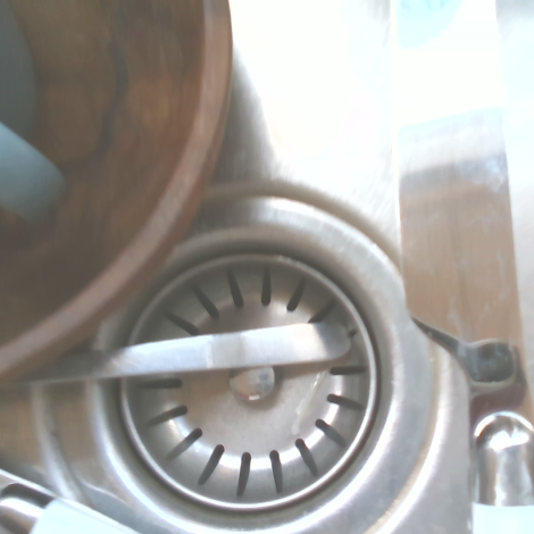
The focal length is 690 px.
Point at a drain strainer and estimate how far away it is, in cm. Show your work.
Location: (250, 440)
Edge pixels: (123, 382), (376, 382)
Apparent size = 376 - 123 = 253 px
Real size ≈ 7.7 cm
Distance = focal length * real size / apparent size = 690 * 7.7 / 253 = 21.0 cm
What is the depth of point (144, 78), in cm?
19.8
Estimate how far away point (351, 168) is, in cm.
20.9
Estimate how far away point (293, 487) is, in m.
0.211
